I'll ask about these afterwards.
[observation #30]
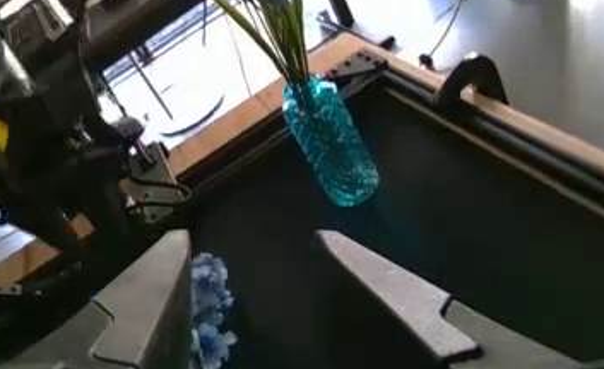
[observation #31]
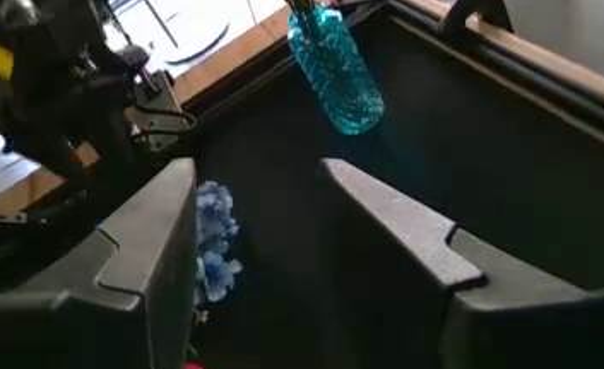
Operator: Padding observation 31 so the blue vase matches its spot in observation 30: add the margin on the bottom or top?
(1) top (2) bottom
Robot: (1) top
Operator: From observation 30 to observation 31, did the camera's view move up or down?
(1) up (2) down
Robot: (2) down
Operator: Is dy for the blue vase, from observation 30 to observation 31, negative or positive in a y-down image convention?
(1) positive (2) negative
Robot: (2) negative
